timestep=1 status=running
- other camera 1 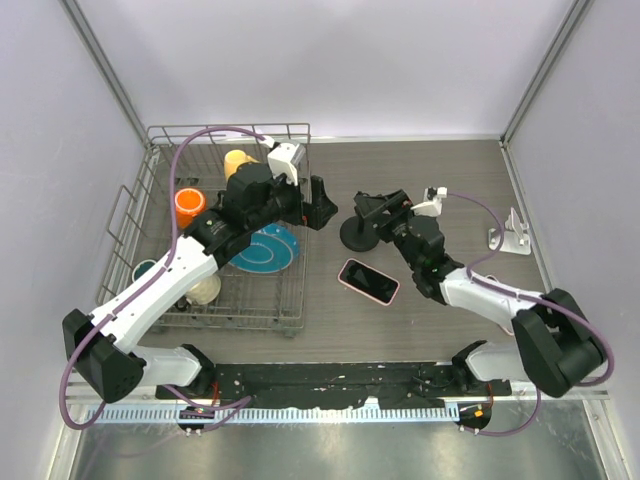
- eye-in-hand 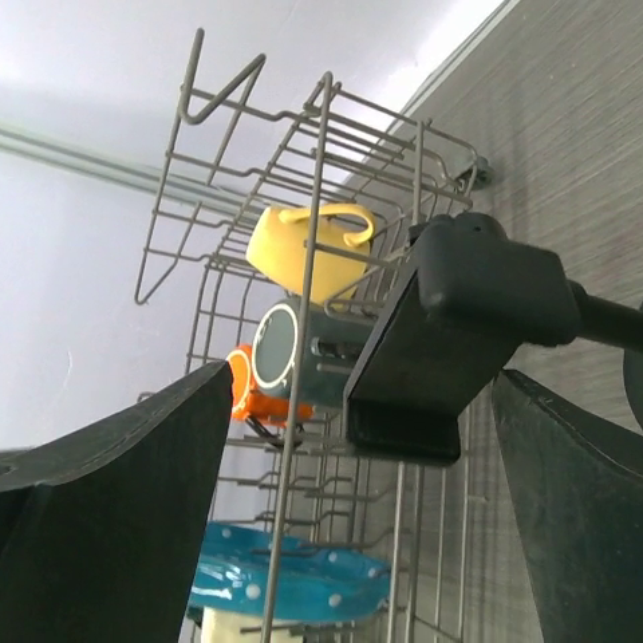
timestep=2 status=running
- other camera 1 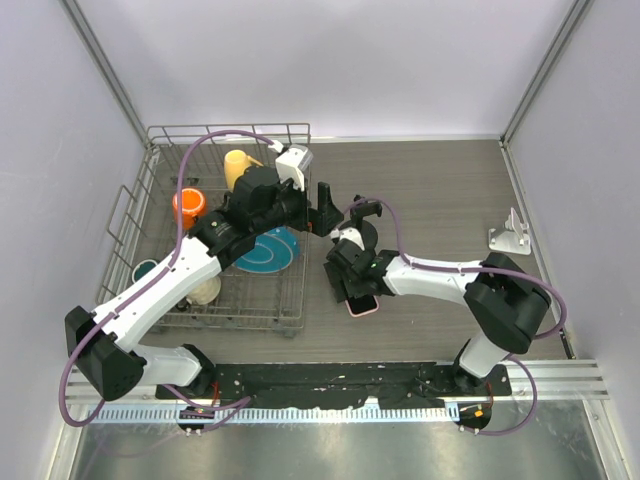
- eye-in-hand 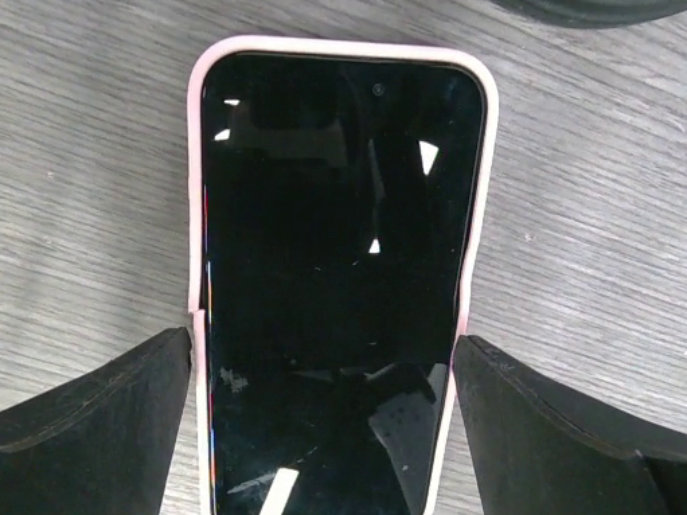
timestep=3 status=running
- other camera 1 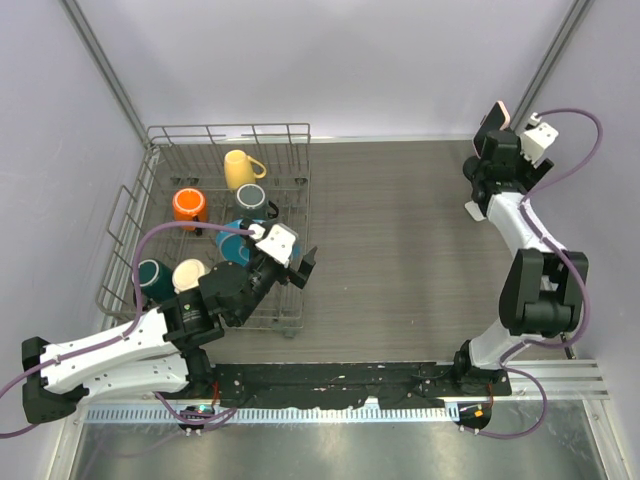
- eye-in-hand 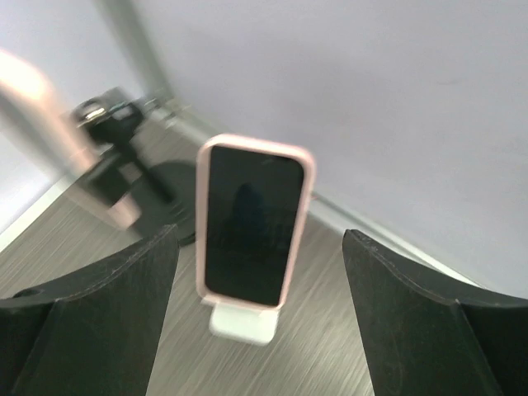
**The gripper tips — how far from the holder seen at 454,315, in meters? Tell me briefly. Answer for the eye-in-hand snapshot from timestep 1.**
The fingertips are 0.050 m from the holder seen at 454,315.

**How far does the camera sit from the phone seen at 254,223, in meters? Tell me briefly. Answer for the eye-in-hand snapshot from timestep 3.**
Maybe 0.234 m.

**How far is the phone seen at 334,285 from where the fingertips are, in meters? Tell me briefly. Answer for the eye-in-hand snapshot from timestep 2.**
That's about 0.019 m.

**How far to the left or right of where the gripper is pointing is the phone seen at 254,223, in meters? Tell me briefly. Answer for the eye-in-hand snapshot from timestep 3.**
It's 0.005 m left.

